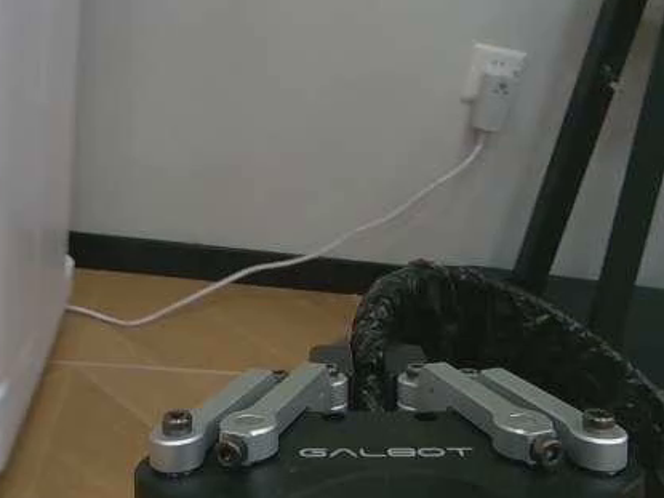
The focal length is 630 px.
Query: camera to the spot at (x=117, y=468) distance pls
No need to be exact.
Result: 0.65 m
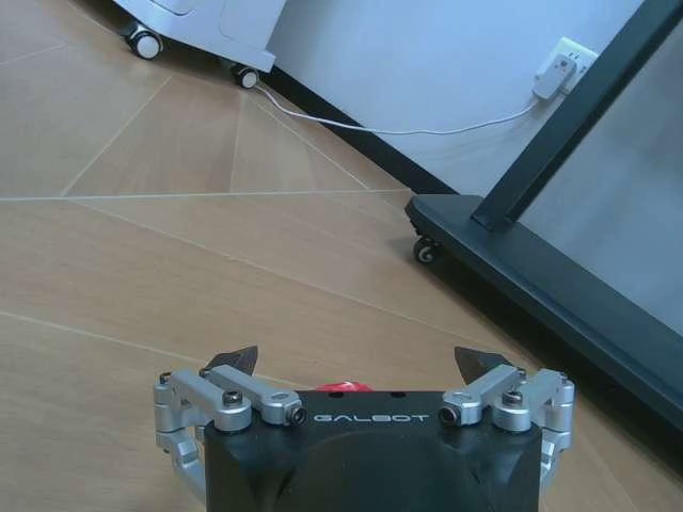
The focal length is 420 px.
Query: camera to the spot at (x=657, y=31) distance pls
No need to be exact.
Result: 0.58 m
